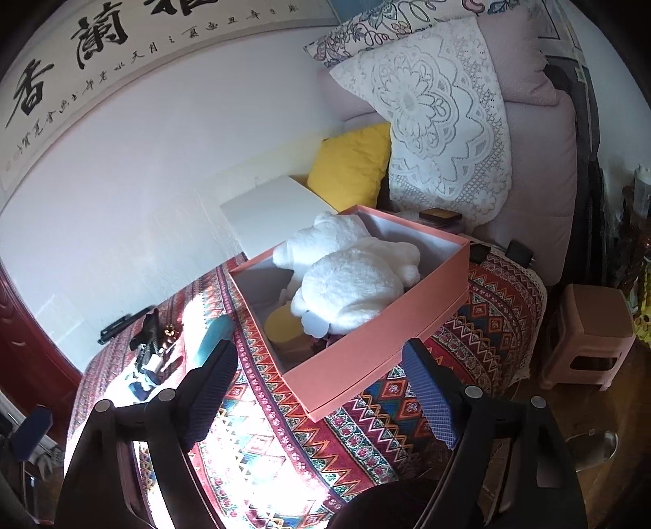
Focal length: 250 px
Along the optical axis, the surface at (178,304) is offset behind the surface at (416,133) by 195 mm.
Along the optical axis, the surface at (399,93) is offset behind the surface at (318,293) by 229 mm.
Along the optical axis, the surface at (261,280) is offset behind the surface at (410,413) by 238 mm.
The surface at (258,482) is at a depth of 255 mm.
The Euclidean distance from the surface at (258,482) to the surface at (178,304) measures 672 mm.
